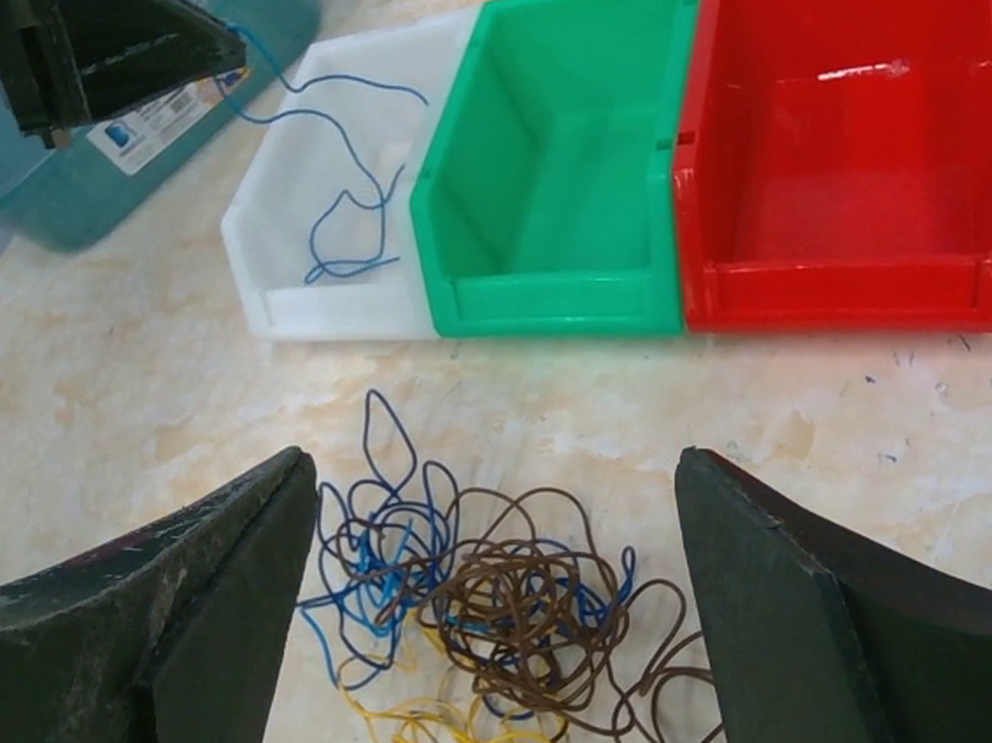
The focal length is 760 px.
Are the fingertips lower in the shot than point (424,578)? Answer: no
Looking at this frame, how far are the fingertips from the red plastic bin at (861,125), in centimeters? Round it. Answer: 31 cm
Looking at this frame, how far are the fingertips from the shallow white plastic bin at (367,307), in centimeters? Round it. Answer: 25 cm
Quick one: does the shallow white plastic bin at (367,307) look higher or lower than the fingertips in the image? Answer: higher
